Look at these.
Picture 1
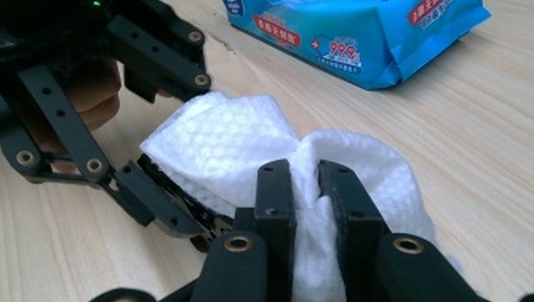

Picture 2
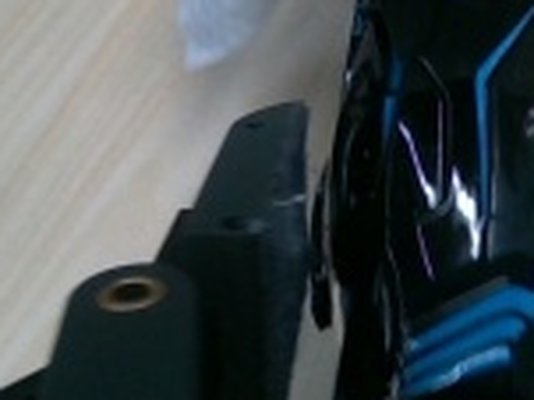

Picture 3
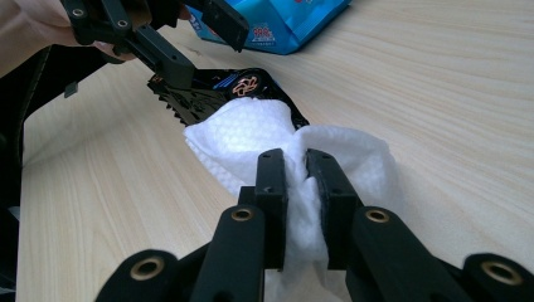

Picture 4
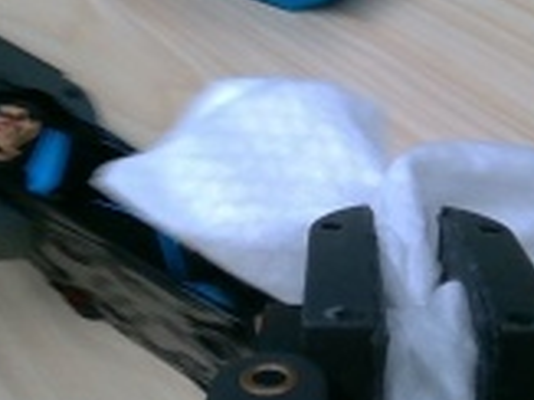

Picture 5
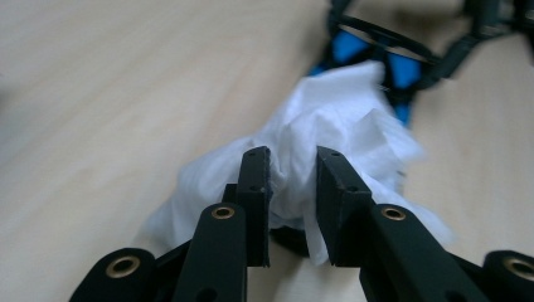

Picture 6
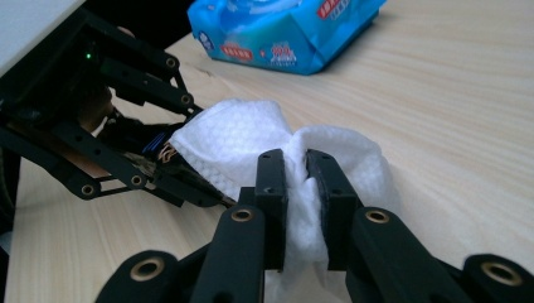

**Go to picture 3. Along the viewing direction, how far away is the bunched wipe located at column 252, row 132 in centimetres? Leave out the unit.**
11.4

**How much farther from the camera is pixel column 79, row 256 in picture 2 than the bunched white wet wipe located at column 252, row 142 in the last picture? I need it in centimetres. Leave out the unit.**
5.6

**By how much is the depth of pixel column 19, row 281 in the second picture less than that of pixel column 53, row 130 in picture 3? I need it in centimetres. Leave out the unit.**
20.2

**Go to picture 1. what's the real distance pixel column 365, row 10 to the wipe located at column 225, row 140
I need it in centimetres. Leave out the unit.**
15.6

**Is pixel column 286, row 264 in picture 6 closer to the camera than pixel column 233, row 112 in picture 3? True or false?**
true

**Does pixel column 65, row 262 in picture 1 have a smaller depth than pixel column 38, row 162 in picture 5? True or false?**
false

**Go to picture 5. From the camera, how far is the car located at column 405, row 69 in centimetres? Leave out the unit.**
16.9

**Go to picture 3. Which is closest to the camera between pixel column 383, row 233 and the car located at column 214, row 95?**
pixel column 383, row 233

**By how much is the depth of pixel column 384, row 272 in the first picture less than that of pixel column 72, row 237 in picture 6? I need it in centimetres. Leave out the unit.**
16.6

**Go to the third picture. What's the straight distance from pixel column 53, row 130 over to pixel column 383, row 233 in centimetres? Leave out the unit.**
45.6

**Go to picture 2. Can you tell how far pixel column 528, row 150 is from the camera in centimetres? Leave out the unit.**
8.2

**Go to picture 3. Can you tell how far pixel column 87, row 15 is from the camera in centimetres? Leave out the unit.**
15.7

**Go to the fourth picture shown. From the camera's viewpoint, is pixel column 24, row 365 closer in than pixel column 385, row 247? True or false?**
false

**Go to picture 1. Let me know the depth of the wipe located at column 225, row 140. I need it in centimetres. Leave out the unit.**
11.9

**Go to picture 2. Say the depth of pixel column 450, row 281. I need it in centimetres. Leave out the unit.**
7.8

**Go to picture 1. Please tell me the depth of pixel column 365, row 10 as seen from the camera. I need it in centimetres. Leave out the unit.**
22.4

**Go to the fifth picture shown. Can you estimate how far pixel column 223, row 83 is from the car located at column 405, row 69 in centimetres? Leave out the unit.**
11.4

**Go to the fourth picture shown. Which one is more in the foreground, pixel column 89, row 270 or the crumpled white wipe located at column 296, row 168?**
crumpled white wipe located at column 296, row 168

